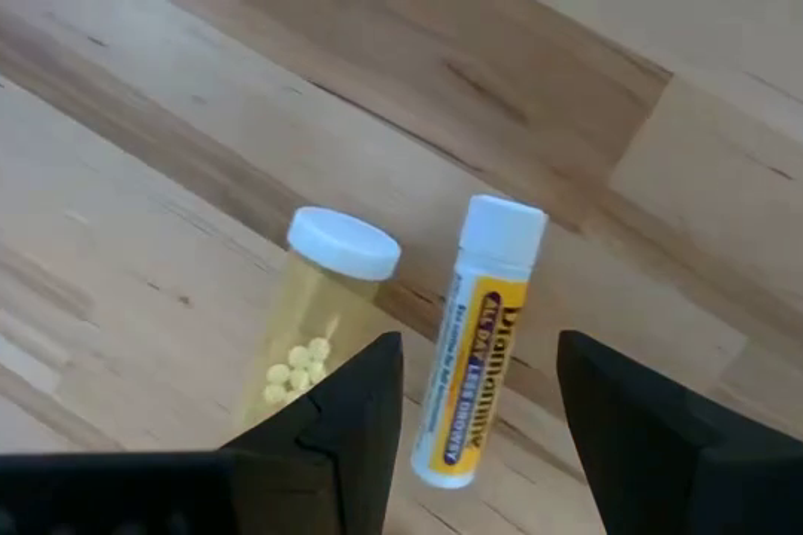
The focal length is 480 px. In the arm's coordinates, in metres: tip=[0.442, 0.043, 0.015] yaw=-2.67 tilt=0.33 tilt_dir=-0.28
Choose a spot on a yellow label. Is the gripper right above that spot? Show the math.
Yellow label: at (476, 349)
Spot straight below the gripper: (490, 346)
Gap right in the picture ≈ -0.003 m
Gap up in the picture ≈ -0.001 m
Picture right, in the arm's axes = (cos(yaw), sin(yaw)) = (cos(-2.67), sin(-2.67)) = (-0.891, -0.454)
Picture up, in the arm's axes = (-sin(yaw), cos(yaw)) = (0.454, -0.891)
Move = gap right · picture right + gap up · picture up = -0.003 · (-0.891, -0.454) + (-0.001) · (0.454, -0.891) = (0.002, 0.002) m
New position = tip + move = (0.442, 0.043) + (0.002, 0.002) = (0.444, 0.045) m
Length of the move = √(0.002² + 0.002²) = 0.003 m
Lined up (within 0.02 m)? 0.003 < 0.02, so yes
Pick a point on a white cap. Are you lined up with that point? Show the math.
White cap: at (344, 242)
Spot straight below the gripper: (490, 346)
Gap right in the picture ≈ -0.036 m
Gap up in the picture ≈ 0.023 m
Picture right, in the arm's axes = (cos(yaw), sin(yaw)) = (cos(-2.67), sin(-2.67)) = (-0.891, -0.454)
Picture up, in the arm's axes = (-sin(yaw), cos(yaw)) = (0.454, -0.891)
Move = gap right · picture right + gap up · picture up = -0.036 · (-0.891, -0.454) + 0.023 · (0.454, -0.891) = (0.043, -0.004) m
New position = tip + move = (0.442, 0.043) + (0.043, -0.004) = (0.485, 0.039) m
Length of the move = √(0.043² + (-0.004)²) = 0.043 m
Lined up (within 0.02 m)? 0.043 ≥ 0.02, so no
